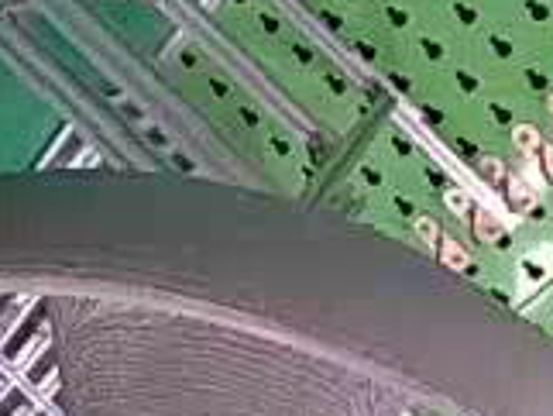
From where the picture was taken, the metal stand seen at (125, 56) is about 41.6 centimetres away.
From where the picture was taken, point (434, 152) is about 78.9 centimetres away.
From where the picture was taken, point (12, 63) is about 44.1 centimetres away.
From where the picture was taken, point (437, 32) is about 76.3 centimetres away.
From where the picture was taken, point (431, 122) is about 78.9 centimetres away.
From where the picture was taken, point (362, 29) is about 78.6 centimetres away.
